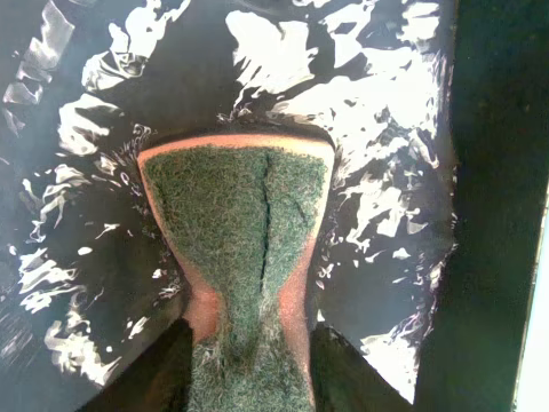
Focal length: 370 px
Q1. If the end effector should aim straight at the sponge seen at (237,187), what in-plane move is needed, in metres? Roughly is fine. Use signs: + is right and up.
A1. 0.00, 0.04

